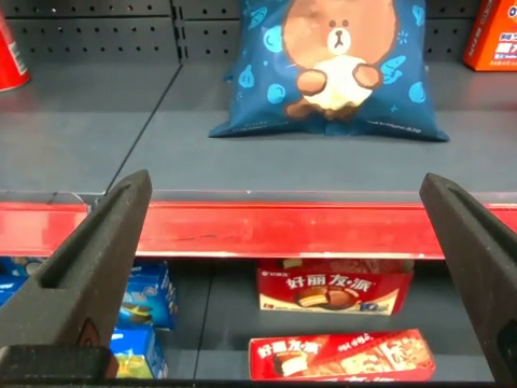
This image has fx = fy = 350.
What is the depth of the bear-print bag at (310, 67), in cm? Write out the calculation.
Physical size ≈ 16.3 cm
Edges: (233, 66), (425, 70)
Size in the image = √((425 − 233)² + (70 − 66)²) = 192 px
Distance from the camera = focal length × physical size / size in the image = 350 × 16.3 / 192 = 29.7 cm
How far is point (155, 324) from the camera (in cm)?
63.0
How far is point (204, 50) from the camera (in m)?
0.493
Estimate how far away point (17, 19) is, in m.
0.459
